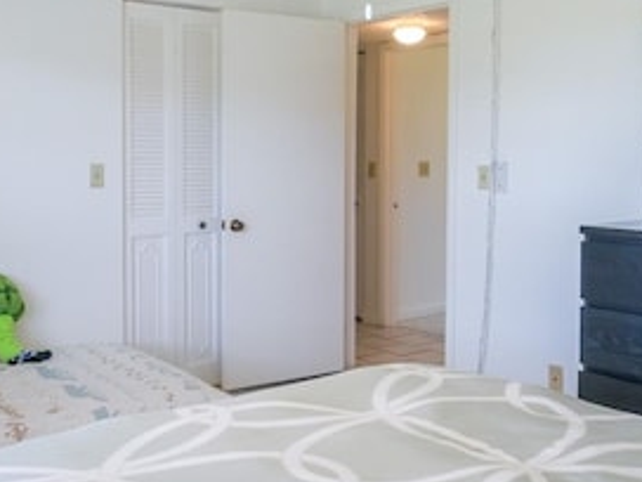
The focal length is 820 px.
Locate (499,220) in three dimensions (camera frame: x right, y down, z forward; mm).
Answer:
(801, -91, 3688)

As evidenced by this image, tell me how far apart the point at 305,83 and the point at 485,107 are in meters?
1.08

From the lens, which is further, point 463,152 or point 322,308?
point 322,308

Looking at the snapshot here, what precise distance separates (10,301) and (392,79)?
11.5ft

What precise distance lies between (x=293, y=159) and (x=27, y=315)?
5.15 feet

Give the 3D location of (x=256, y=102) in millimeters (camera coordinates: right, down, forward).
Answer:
(-336, -714, 4219)

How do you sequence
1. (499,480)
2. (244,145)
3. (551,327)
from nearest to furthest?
(499,480)
(551,327)
(244,145)

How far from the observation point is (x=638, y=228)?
2828mm

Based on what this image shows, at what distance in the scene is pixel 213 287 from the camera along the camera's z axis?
422cm

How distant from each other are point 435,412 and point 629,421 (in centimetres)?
37

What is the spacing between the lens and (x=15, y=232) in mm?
3595

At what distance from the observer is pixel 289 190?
4352mm

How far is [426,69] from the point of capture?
6.17 m

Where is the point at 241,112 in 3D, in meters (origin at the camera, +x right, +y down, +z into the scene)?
(-0.41, -0.66, 4.18)

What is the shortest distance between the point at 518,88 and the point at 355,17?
1.22m

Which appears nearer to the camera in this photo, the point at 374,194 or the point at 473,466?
the point at 473,466

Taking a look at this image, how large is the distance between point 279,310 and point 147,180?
99 centimetres

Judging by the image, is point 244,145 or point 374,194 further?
point 374,194

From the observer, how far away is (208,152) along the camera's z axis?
4.17 meters

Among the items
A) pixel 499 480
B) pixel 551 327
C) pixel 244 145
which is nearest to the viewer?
pixel 499 480

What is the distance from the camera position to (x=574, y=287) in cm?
341

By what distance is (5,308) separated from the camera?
3438 mm

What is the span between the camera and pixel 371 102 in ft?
19.9
